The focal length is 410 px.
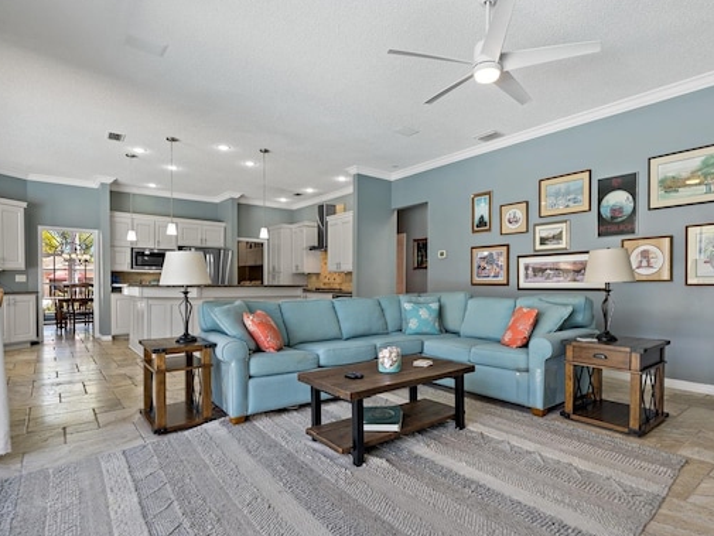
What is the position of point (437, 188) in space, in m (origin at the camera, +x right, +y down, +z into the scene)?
(1.28, -1.23, 6.44)

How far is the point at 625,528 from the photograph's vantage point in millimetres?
1686

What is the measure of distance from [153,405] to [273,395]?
38.0 inches

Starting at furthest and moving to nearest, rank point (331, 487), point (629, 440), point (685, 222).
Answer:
point (685, 222) > point (629, 440) > point (331, 487)

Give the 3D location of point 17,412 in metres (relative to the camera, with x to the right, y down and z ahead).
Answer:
(-2.72, 1.17, 3.52)

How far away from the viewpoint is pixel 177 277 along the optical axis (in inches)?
129

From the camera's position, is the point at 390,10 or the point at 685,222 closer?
the point at 390,10

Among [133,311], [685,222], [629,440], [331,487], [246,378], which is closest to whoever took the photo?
[331,487]

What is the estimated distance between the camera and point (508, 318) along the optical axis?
13.1ft

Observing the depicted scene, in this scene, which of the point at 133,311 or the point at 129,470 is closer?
the point at 129,470

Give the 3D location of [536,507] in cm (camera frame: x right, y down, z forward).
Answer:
(86, 114, 188)

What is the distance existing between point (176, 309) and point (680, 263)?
247 inches

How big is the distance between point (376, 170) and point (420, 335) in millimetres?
3491

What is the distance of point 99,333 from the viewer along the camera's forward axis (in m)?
7.86

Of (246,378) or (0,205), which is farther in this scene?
(0,205)

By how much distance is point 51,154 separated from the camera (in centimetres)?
648

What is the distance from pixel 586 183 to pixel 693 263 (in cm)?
139

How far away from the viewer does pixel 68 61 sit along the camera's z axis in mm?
3710

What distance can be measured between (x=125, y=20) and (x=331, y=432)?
3.20m

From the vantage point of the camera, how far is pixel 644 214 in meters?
4.08

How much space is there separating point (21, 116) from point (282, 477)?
519cm

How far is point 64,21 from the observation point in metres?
3.14

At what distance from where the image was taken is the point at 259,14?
298 centimetres
